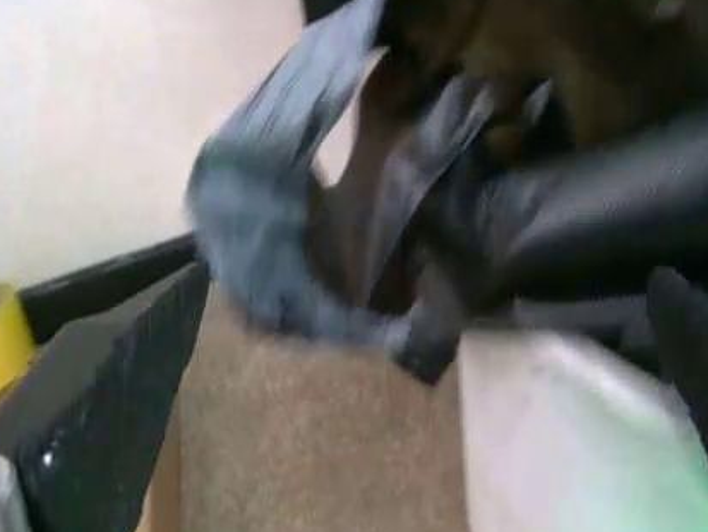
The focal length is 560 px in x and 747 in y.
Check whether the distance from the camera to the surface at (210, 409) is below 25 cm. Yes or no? no
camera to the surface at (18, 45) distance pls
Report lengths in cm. 43.2 cm
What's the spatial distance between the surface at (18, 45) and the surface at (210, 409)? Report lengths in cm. 26.6 cm
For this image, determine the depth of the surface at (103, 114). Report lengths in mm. 474 mm
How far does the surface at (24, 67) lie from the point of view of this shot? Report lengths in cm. 44.0 cm
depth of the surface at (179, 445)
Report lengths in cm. 48.4 cm
